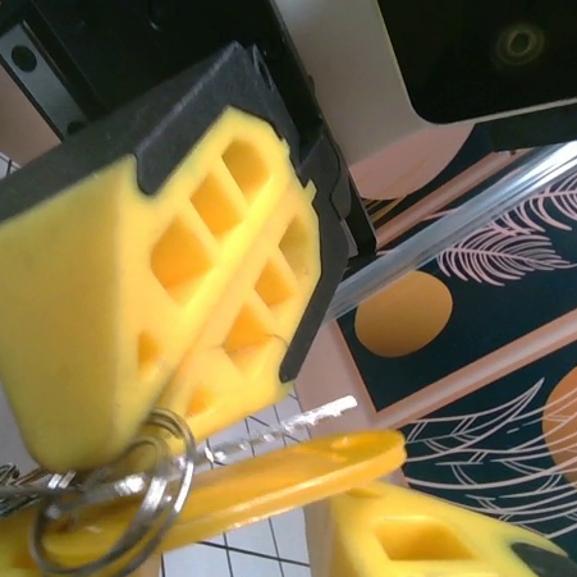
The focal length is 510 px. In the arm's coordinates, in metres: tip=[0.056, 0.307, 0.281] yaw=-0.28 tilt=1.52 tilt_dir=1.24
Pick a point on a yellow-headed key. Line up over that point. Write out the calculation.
Yellow-headed key: at (287, 476)
Spot straight below the gripper: (233, 493)
Offset right in the image ≈ -0.012 m (measured parallel to the ground, though from here the point appears right of the landing spot)
Offset up in the image ≈ -0.015 m (measured parallel to the ground, though from here the point appears above the landing spot)
Image right, in the arm's axes = (cos(yaw), sin(yaw)) = (cos(-0.28), sin(-0.28)) = (0.961, -0.276)
Image up, in the arm's axes = (-sin(yaw), cos(yaw)) = (0.276, 0.961)
Move = offset right · image right + offset up · image up = -0.012 · (0.961, -0.276) + (-0.015) · (0.276, 0.961) = (-0.016, -0.011) m
Goal = tip + move = (0.056, 0.307) + (-0.016, -0.011) = (0.040, 0.296) m
Distance to move = √((-0.016)² + (-0.011)²) = 0.019 m
Lined up already (within 0.02 m)? 0.019 < 0.02, so yes
